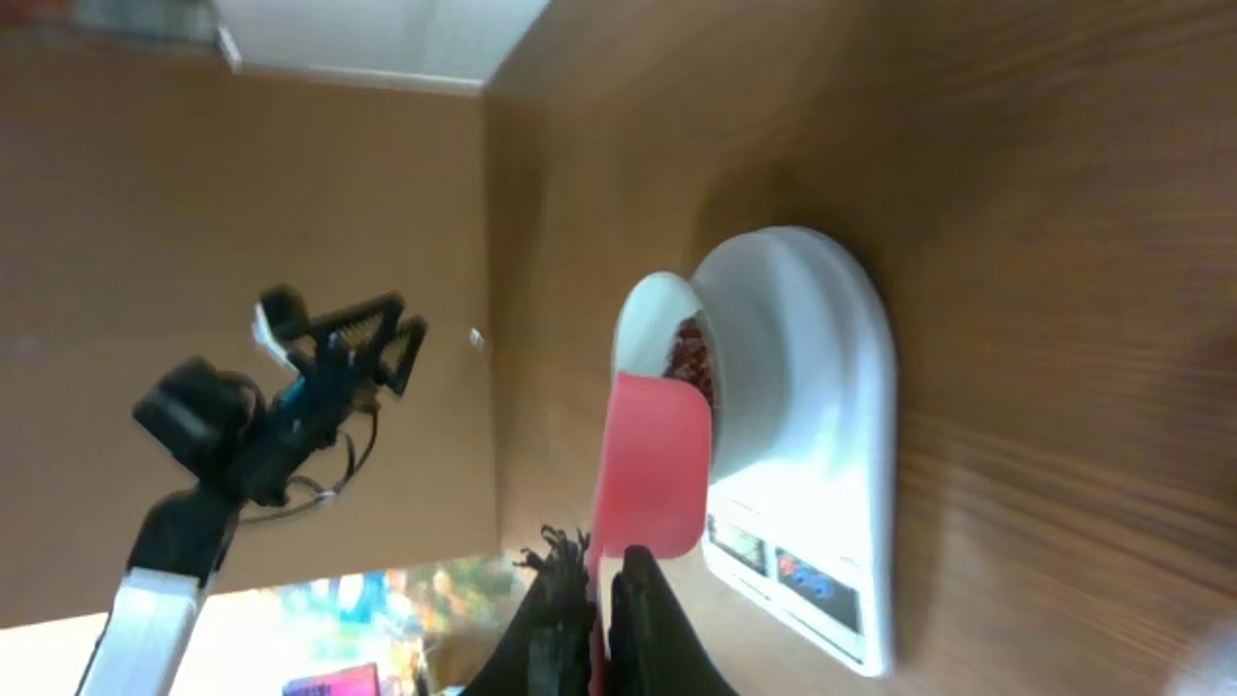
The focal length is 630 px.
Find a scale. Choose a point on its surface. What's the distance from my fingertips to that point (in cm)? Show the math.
Where the fingertips would meet: at (611, 577), depth ≈ 9.5 cm
Scale: at (779, 298), depth ≈ 30.8 cm
Ahead = object depth − fingertip depth = 30.8 − 9.5 = 21.3 cm
Right of the fingertips ≈ 8.2 cm
Down from the fingertips ≈ -5.9 cm
Total distance = √(ahead² + right² + down²) = √(21.3² + 8.2² + (-5.9)²) = 23.6 cm
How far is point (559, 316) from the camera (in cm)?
74.6
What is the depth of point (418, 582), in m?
2.679
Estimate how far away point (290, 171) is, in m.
0.956
